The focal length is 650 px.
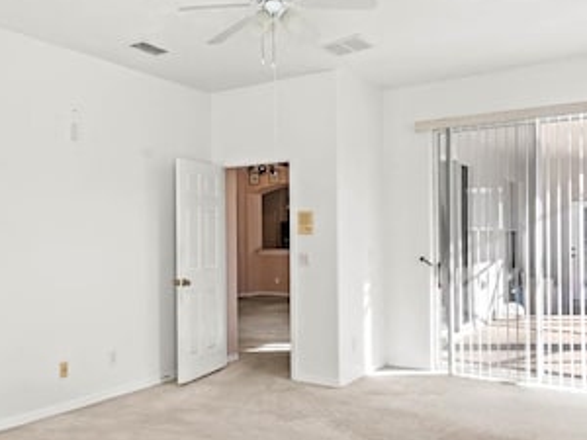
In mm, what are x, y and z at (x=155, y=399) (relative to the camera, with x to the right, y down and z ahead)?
(-1131, 1473, 5209)

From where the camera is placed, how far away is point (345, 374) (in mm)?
5925

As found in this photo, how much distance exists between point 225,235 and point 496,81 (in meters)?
2.95

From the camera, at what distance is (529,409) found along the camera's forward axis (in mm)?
5255

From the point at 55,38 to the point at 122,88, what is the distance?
3.03 ft

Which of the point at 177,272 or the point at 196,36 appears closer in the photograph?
the point at 196,36

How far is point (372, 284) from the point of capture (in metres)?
6.53

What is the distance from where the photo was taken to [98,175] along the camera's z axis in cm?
527

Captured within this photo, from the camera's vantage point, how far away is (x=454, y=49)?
218 inches

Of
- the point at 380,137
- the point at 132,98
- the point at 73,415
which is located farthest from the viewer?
the point at 380,137

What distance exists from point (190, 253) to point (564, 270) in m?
3.20

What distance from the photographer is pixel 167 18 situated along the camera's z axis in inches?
175

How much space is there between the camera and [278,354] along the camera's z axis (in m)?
7.29

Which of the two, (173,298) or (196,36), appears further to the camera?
(173,298)

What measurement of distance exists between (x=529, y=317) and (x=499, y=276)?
0.44 meters

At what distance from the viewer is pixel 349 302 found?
606cm

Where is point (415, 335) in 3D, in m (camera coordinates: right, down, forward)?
(1.16, 1.14, 6.64)

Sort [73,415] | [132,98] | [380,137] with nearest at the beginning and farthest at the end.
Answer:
[73,415] < [132,98] < [380,137]

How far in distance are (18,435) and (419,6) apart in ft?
12.8

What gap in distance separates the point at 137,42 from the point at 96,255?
1.74m

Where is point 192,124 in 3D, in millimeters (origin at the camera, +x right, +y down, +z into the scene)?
(-1017, -954, 6453)

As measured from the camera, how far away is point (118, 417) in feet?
15.3

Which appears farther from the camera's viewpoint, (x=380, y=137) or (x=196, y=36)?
(x=380, y=137)
